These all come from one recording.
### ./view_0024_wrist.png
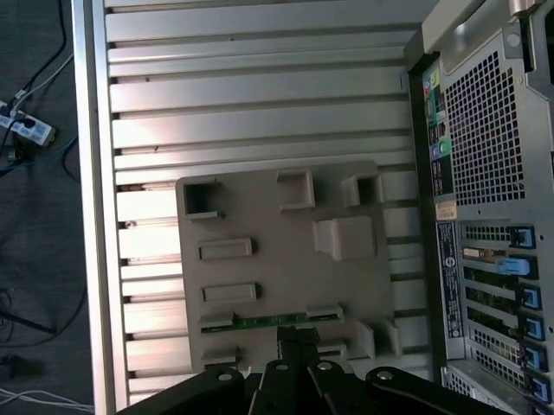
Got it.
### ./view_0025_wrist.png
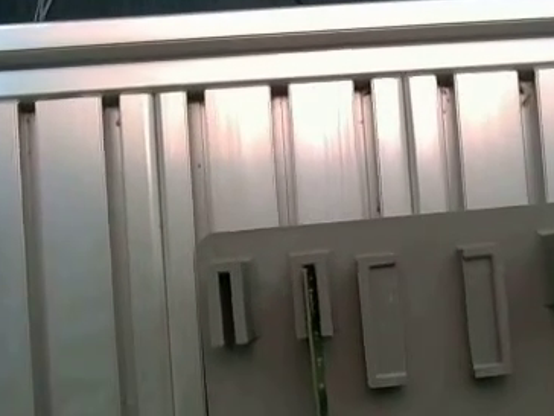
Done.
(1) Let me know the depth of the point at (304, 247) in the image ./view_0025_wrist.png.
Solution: 276 millimetres
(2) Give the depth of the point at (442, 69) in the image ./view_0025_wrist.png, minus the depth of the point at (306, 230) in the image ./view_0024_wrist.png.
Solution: -74 millimetres
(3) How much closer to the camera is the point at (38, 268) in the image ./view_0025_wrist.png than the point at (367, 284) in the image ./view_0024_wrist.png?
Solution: 66 millimetres
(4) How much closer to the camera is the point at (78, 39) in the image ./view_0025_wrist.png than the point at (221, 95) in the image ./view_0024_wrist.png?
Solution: 70 millimetres
